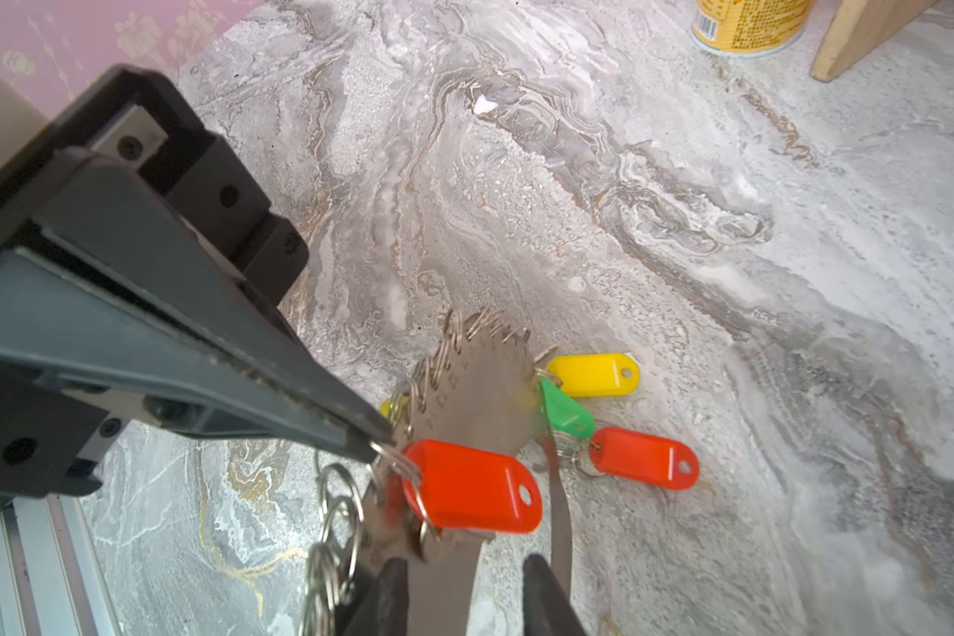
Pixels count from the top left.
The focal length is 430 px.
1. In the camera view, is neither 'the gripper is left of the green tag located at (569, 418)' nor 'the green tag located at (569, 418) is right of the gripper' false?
Yes.
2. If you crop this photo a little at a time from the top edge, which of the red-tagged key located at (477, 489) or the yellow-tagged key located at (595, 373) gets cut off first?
The yellow-tagged key.
